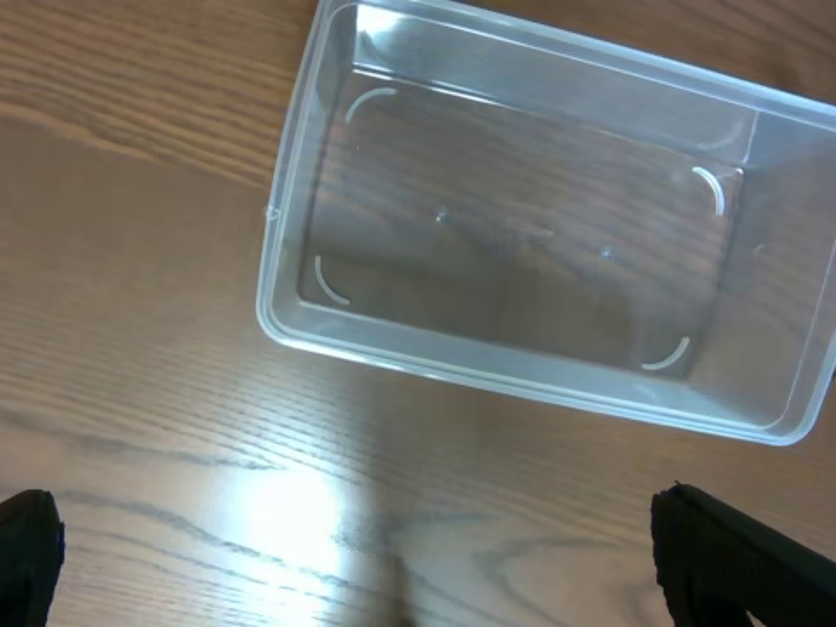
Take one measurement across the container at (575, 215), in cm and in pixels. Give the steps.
Physical span ≈ 19.0 cm
Edges: (531, 397), (610, 44)
Apparent span = √((610 − 531)² + (397 − 44)²) = 362 px
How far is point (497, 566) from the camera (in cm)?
42.0
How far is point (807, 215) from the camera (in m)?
0.34
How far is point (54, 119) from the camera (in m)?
0.36
